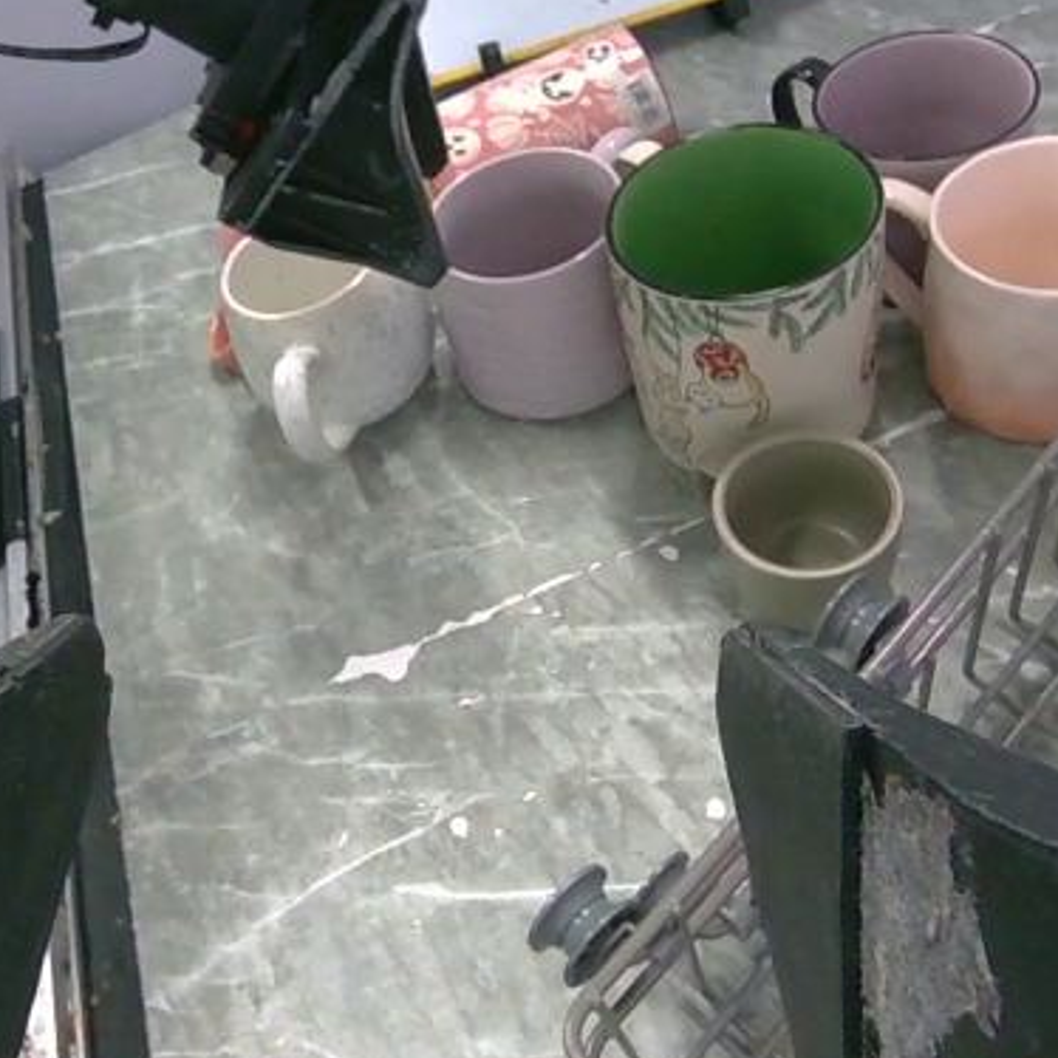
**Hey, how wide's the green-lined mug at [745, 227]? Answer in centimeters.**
I'd put it at 9.6cm.

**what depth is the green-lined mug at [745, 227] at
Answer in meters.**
Close to 0.476m.

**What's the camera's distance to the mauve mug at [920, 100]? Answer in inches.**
The mauve mug at [920, 100] sits about 19.8in away.

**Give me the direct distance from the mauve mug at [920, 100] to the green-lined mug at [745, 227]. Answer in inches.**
Looks like 4.4in.

